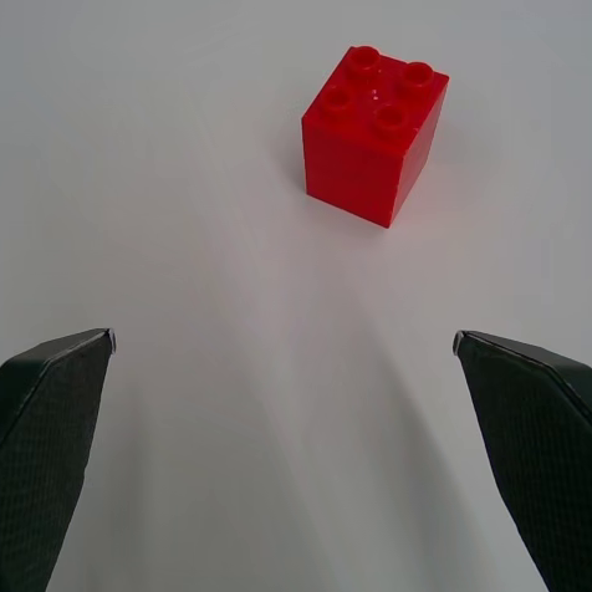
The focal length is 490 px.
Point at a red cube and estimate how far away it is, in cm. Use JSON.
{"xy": [373, 117], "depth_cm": 13.4}
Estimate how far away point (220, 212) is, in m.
0.168
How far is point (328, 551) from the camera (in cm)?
11.8
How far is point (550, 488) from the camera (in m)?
0.070
